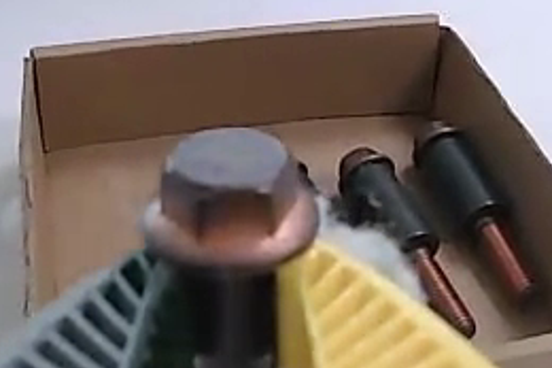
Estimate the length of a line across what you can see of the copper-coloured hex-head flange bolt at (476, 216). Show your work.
Actual size ~ 7.1 cm
Edge pixels: (428, 128), (525, 303)
Size in the image = sqrt((525 - 428)**2 + (303 - 128)**2) = 200 px
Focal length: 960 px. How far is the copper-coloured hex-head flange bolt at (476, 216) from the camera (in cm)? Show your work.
Depth = focal length * actual size / size in the image = 960 * 7.1 / 200 = 34.1 cm
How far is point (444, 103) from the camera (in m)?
0.36
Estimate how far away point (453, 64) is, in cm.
35.4
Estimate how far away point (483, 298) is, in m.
0.30
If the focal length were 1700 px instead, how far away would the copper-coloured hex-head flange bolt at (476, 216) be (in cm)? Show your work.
Depth = focal length * actual size / size in the image = 1700 * 7.1 / 200 = 60.4 cm
